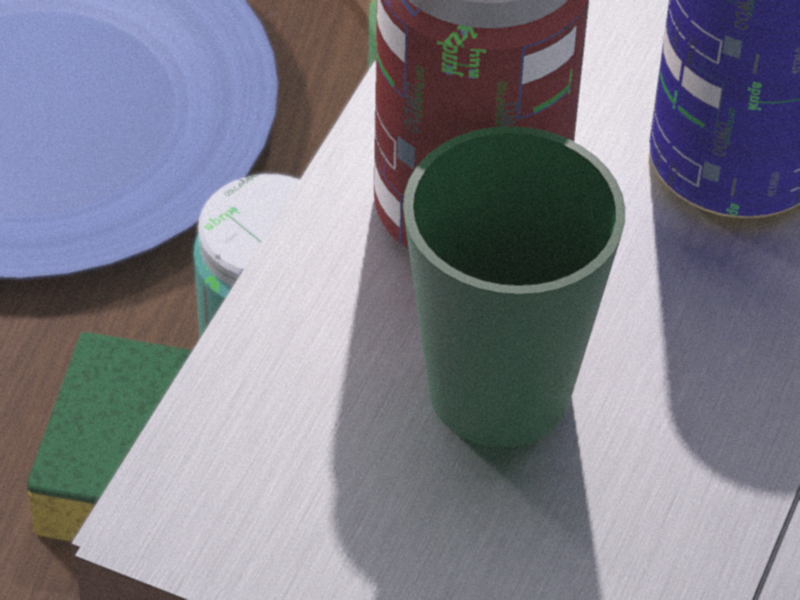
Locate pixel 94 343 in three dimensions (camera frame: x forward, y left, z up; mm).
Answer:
(1211, 145, -21)

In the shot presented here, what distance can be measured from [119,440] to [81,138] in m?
0.230

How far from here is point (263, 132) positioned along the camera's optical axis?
1328 mm

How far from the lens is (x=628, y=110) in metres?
0.960

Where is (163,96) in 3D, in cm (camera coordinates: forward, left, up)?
(136.6, 12.7, 10.9)

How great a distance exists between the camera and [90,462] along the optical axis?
3.830ft

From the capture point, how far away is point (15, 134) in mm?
1346

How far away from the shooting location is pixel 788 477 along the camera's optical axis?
2.802ft

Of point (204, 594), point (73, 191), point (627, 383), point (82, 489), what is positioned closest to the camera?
point (204, 594)

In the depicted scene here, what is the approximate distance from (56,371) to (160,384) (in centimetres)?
7.9

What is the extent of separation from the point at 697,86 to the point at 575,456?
0.136 metres

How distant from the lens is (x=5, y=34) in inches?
54.84

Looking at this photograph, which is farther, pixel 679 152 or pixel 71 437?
pixel 71 437

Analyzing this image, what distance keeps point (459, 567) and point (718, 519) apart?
88 millimetres

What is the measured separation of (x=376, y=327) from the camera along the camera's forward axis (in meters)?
0.891

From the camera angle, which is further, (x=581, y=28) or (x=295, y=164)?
(x=295, y=164)

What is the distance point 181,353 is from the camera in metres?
1.208

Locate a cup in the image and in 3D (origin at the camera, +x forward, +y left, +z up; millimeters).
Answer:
(513, 237), at (854, -38, 21)
